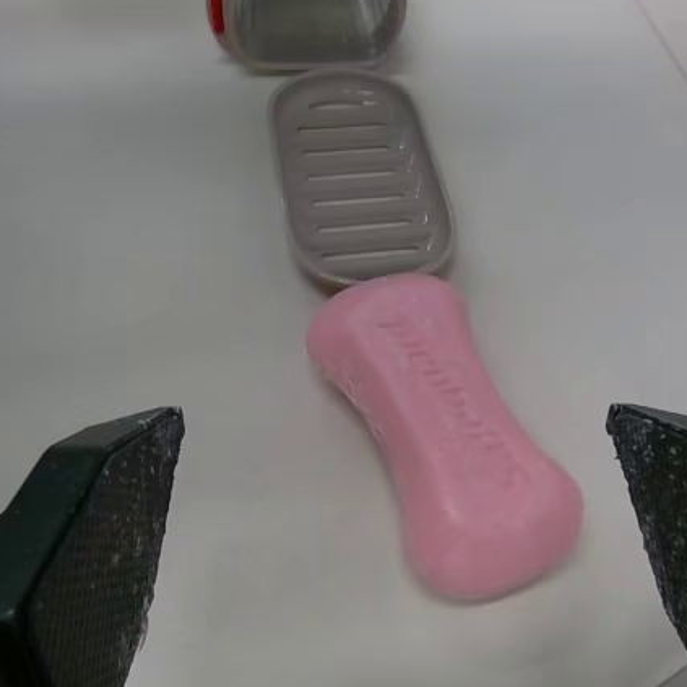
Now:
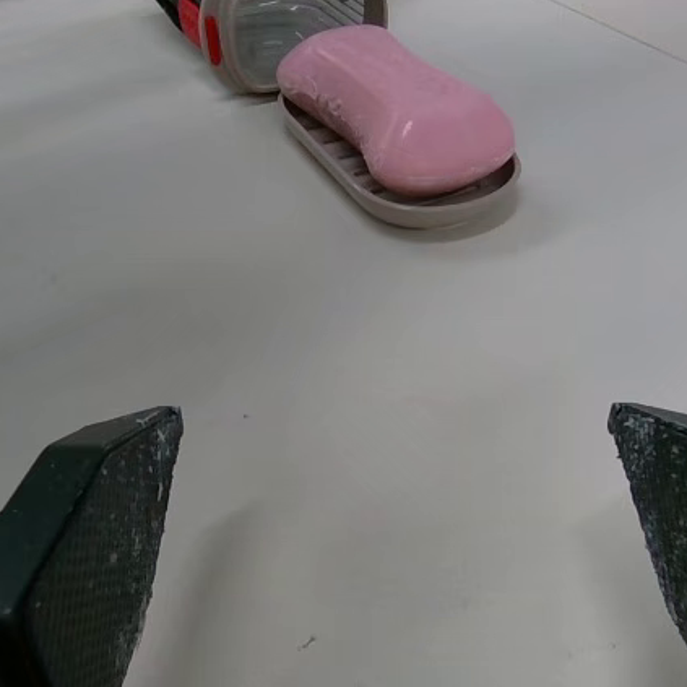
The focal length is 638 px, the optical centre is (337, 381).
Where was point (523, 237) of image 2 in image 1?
hidden
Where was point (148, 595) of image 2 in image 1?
on the gripper
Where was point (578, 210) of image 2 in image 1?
[514, 317]
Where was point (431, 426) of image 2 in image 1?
[243, 504]
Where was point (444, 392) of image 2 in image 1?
[273, 475]
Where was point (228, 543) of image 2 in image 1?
hidden
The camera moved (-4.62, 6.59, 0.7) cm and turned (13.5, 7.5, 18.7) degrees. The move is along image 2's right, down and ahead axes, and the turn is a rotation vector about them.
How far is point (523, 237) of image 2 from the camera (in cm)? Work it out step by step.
In image 1: hidden, so can't triangulate
Depth ~ 18.4 cm
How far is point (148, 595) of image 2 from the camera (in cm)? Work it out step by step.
In image 1: it moves with the camera, so can't triangulate
Depth ~ 8.7 cm
